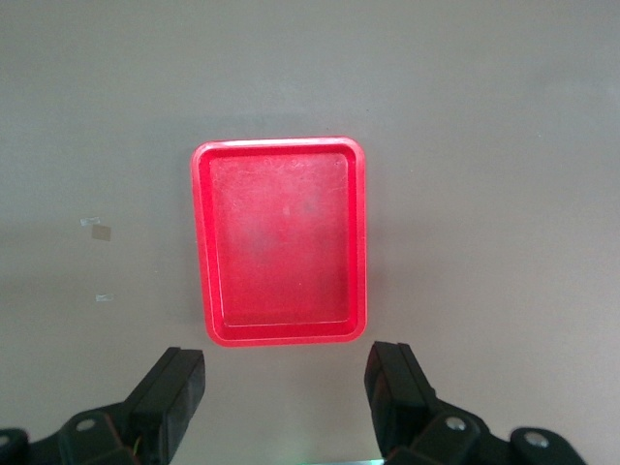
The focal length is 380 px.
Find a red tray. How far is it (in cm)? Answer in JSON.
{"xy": [281, 203], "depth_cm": 60.7}
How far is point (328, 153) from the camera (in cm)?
59.1
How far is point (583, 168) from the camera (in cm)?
60.6
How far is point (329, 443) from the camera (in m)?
0.692
